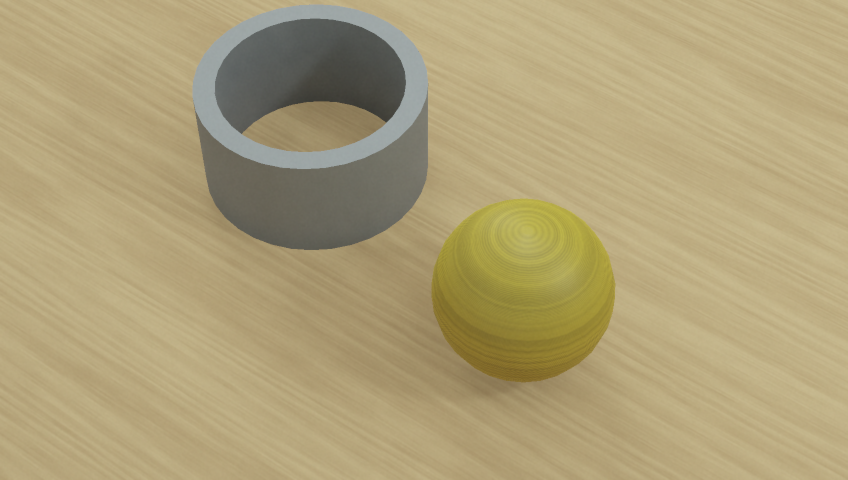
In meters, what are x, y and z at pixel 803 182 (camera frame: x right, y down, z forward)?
(0.159, -0.024, 0.613)

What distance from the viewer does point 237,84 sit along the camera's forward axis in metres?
0.61

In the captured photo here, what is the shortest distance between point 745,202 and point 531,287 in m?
0.15

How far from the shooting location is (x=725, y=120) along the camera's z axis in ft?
2.09

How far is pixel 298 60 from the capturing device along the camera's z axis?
62.4 centimetres

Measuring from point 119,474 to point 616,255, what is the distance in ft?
0.69

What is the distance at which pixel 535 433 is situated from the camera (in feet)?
1.75

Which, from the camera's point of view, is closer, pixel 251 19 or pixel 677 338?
pixel 677 338

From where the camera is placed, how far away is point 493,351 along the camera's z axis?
51.1 cm

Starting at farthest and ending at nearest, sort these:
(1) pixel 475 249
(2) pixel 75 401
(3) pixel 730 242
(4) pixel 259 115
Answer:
1. (4) pixel 259 115
2. (3) pixel 730 242
3. (2) pixel 75 401
4. (1) pixel 475 249

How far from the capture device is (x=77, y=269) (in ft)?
1.92

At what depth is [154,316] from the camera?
0.57 m

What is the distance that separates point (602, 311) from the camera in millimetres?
516

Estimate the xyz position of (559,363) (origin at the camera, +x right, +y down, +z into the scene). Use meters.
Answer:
(0.048, 0.043, 0.516)

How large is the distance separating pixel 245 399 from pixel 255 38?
0.506 feet

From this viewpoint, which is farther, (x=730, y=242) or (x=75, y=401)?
(x=730, y=242)

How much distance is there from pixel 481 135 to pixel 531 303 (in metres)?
0.15

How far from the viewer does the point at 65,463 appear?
52.6 centimetres

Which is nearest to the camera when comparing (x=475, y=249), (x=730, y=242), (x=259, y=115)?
(x=475, y=249)

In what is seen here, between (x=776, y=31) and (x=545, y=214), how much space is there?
0.21 meters

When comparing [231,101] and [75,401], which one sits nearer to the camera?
[75,401]

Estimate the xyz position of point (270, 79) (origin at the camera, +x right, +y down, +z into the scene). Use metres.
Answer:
(-0.065, -0.068, 0.626)

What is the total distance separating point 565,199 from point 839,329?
0.398ft
